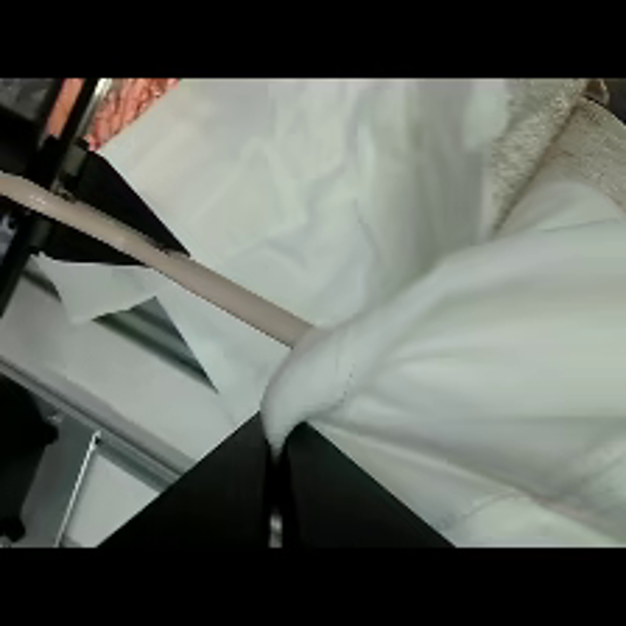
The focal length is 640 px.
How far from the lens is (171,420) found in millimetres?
529

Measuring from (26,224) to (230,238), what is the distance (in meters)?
0.19

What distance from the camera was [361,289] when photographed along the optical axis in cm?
45.2

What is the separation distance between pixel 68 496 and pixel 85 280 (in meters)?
0.19

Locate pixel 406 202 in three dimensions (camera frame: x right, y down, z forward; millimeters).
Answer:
(91, -97, 432)

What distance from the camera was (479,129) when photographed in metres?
0.41

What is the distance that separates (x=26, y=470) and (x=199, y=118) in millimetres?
332

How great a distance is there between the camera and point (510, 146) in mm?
393

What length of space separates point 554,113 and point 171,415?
349mm

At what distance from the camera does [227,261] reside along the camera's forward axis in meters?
0.48

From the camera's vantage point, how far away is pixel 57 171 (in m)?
0.30

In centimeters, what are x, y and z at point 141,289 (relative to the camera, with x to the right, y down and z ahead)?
(-10.5, -4.6, 51.7)

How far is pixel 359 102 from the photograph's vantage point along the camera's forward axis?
432 millimetres

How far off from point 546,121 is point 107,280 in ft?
1.12

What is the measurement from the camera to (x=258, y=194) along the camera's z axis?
0.47 meters

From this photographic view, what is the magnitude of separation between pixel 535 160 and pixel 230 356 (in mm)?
251

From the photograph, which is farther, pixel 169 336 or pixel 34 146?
pixel 169 336

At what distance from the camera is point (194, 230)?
0.49 meters

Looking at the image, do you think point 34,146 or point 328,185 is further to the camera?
point 328,185

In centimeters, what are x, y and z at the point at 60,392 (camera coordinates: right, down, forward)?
(-18.6, 4.1, 56.4)

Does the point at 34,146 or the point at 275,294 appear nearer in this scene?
the point at 34,146
